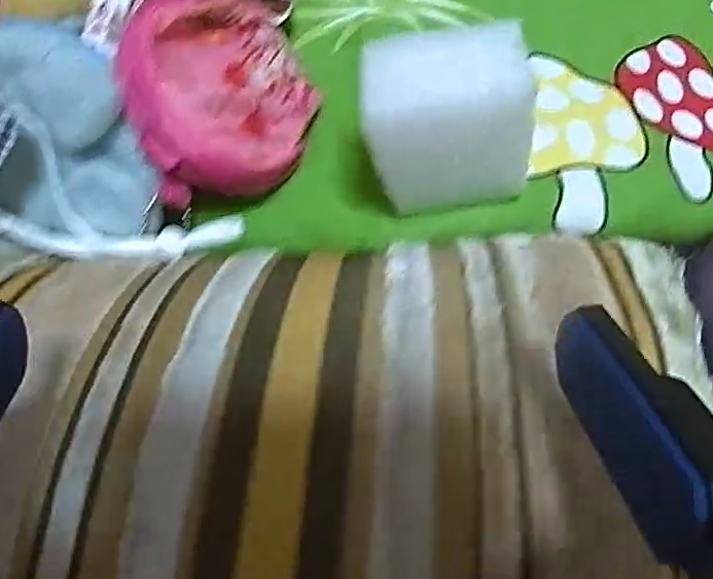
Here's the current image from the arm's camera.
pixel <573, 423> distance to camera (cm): 12.7
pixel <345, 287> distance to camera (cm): 15.8
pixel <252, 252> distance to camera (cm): 18.8
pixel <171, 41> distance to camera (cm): 17.6
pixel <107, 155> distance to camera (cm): 17.8
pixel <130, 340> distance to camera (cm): 13.9
